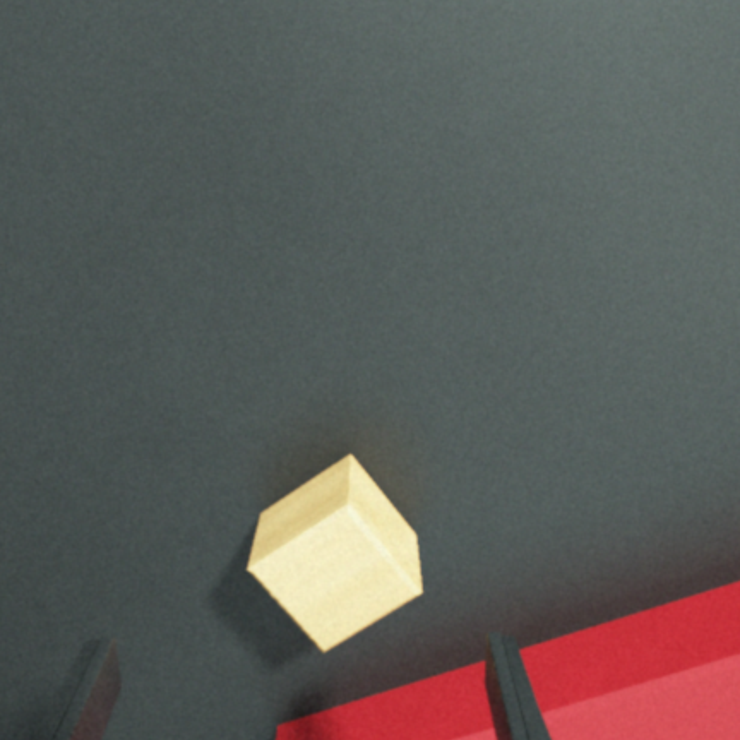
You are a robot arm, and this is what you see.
What's the camera depth reading for the cube at pixel [336, 555] (meters)? -> 0.170 m.
Please report the distance between the lens and the spot at [668, 206]. Use meters. -> 0.173 m.
Which of these is closer to the viewer: the spot at [120, 81] or the spot at [593, 593]? -> The spot at [120, 81].
How far away from the viewer does the spot at [271, 458] sit (meters)? -> 0.192 m.
how far between the cube at pixel [336, 555] and the spot at [482, 567]
Use meters. -> 0.048 m.
